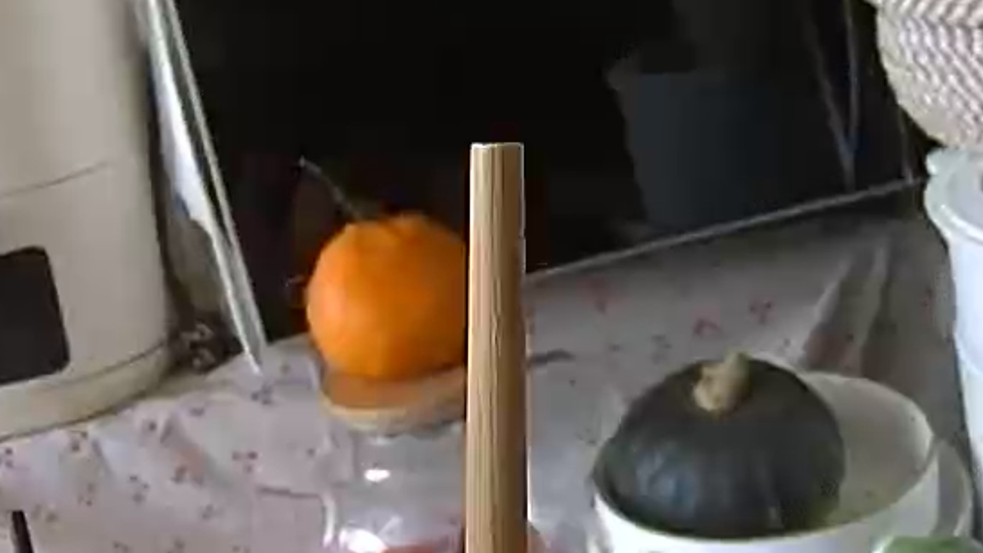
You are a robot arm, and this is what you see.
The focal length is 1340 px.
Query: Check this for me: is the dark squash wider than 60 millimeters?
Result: Yep.
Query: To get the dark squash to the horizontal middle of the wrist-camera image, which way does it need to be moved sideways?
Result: left
